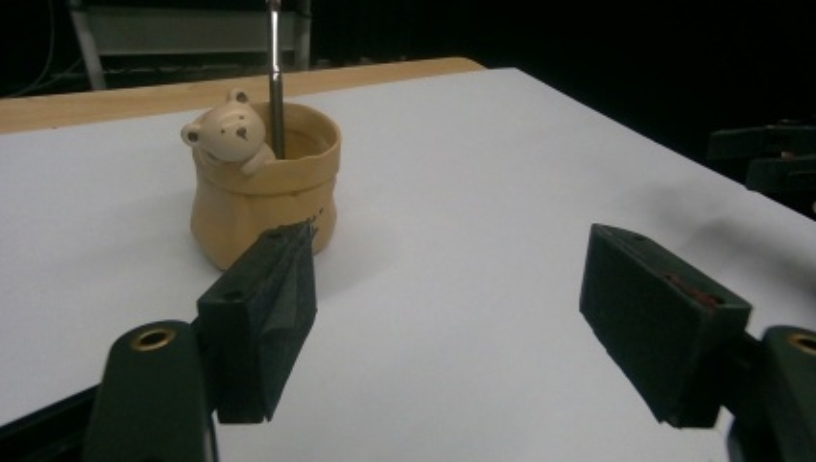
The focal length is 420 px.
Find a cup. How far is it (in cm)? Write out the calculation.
Pixel: (262, 187)
Endpoints: (196, 183), (337, 168)
Size in the image = sqrt((337 - 196)^2 + (183 - 168)^2) = 142 px
Actual size: about 7.5 cm
Depth = focal length * actual size / size in the image = 420 * 7.5 / 142 = 22.2 cm
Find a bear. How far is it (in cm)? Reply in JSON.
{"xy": [229, 129], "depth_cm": 18.4}
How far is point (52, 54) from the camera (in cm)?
154.8
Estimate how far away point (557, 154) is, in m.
0.462
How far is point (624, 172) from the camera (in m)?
0.462
